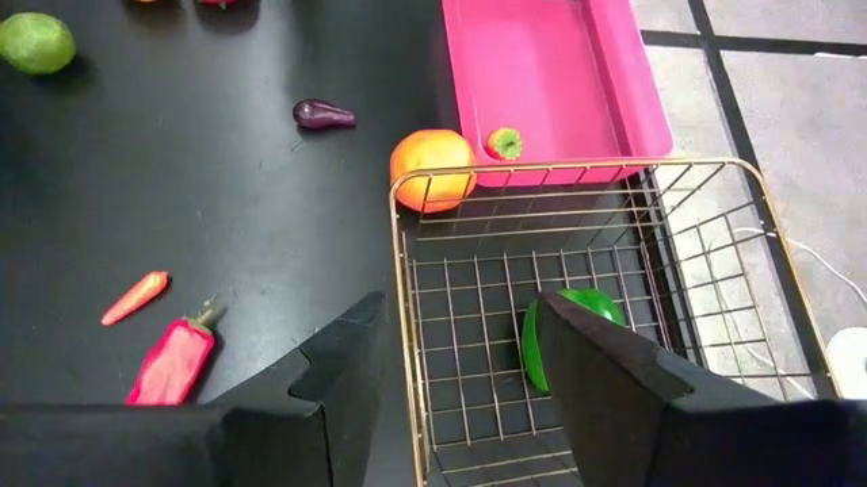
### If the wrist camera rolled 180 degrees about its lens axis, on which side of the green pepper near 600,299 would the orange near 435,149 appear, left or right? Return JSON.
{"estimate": "right"}

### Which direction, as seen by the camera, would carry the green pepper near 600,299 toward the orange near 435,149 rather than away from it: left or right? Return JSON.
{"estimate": "left"}

